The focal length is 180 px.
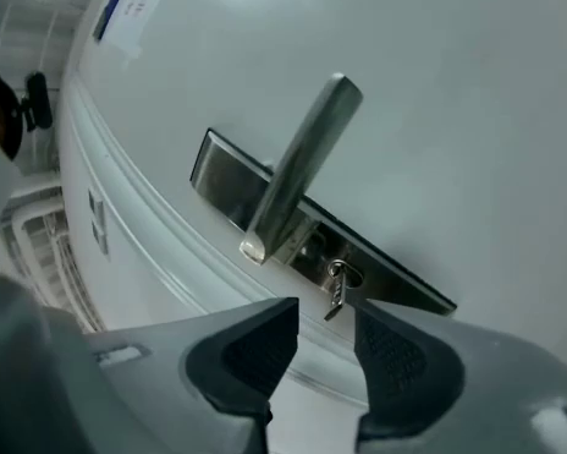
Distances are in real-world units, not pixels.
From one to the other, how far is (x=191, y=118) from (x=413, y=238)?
0.264 m

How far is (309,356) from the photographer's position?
0.781 ft

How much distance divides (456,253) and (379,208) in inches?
3.44

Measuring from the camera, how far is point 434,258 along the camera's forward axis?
0.435 ft

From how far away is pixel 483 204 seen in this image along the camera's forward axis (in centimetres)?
9.8

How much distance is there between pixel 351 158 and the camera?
135 millimetres

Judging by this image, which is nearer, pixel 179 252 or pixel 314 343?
pixel 314 343

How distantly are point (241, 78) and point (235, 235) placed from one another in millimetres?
165

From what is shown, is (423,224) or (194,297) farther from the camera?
(194,297)

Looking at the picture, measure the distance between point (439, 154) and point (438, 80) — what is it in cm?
6.2

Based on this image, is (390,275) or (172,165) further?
(172,165)

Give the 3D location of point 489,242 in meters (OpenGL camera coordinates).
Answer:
(0.183, -0.021, -0.104)

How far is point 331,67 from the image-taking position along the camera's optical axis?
0.377 ft

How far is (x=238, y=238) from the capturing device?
0.215m

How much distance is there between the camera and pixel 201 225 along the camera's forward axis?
23.5 centimetres

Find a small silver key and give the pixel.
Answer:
(340, 280)

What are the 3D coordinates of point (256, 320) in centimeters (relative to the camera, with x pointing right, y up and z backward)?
(-1.3, -4.2, -8.2)

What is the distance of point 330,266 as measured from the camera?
17.8 centimetres
